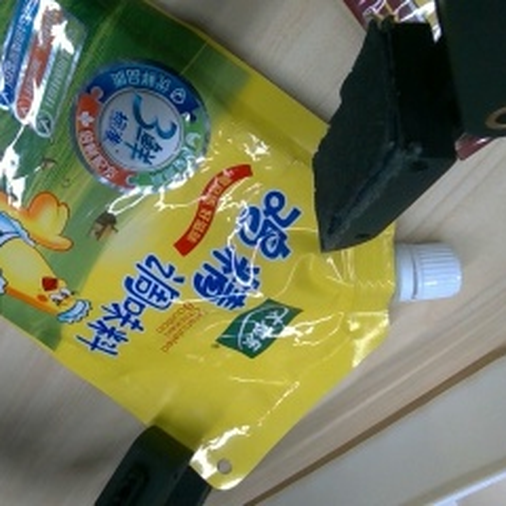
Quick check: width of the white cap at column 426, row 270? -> Around 2.1 cm across.
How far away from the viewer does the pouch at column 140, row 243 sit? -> Roughly 16.2 cm from the viewpoint.
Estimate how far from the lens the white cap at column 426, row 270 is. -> Looks like 15.7 cm.
